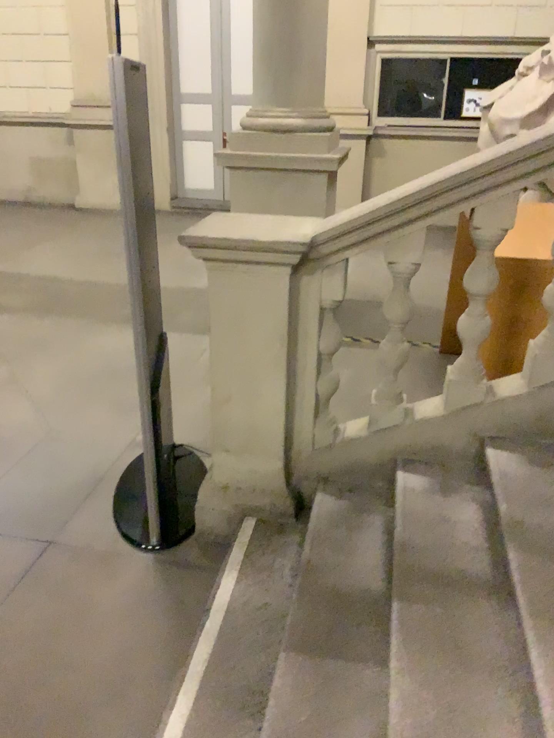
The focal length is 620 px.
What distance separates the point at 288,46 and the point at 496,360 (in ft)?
8.77

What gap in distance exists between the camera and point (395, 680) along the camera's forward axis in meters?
1.46

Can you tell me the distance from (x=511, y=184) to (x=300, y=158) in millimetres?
2556

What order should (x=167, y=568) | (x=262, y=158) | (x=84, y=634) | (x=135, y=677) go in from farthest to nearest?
(x=262, y=158) > (x=167, y=568) > (x=84, y=634) > (x=135, y=677)

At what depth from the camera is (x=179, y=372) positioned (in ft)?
12.6

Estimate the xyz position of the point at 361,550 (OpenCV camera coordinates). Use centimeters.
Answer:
(29, 64, 207)

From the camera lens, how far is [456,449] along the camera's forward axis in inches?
91.6

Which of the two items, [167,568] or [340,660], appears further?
[167,568]

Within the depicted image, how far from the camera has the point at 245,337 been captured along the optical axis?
7.36ft

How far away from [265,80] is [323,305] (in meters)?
2.71

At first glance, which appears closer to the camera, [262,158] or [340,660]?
[340,660]

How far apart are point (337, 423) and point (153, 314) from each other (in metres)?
1.02

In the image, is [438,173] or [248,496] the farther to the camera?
[248,496]

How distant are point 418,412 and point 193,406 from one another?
137cm

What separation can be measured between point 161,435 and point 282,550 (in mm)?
652

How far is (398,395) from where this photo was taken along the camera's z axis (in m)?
3.64

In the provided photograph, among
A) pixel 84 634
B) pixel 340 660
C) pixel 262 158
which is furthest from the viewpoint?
pixel 262 158

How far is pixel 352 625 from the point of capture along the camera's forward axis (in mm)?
1787

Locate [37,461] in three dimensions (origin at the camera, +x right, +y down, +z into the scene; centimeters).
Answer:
(-119, 50, 307)

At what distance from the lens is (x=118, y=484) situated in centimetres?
284

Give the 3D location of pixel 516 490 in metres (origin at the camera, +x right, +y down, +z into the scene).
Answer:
(0.75, 0.40, 1.92)

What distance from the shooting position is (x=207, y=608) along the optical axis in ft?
7.18

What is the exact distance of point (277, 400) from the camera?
2.34 metres
